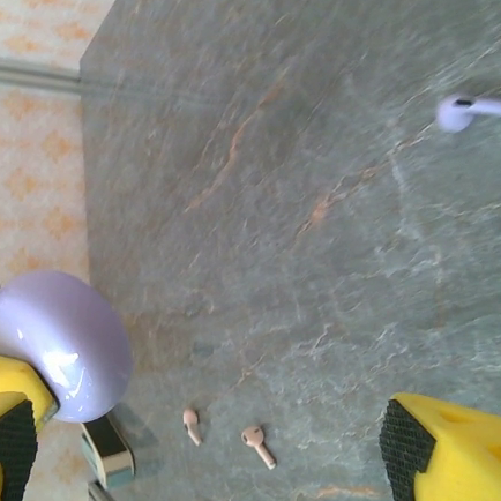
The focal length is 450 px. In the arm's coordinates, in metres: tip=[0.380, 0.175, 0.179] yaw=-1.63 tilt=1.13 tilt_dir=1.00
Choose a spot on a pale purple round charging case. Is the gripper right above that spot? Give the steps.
Pale purple round charging case: at (58, 342)
Going straight down, the gripper lands: right of the image
Gap right in the image: about -0.042 m
Gap up in the image: about 0.009 m
Image right, in the arm's axes = (cos(yaw), sin(yaw)) = (cos(-1.63), sin(-1.63)) = (-0.059, -0.998)
Image up, in the arm's axes = (-sin(yaw), cos(yaw)) = (0.998, -0.059)
Move = gap right * image right + gap up * image up = -0.042 * (-0.059, -0.998) + 0.009 * (0.998, -0.059) = (0.011, 0.041) m
Goal = tip + move = (0.380, 0.175) + (0.011, 0.041) = (0.391, 0.216) m
Length of the move = sqrt(0.011^2 + 0.041^2) = 0.042 m
Lined up (within 0.02 m)? 0.042 >= 0.02, so no
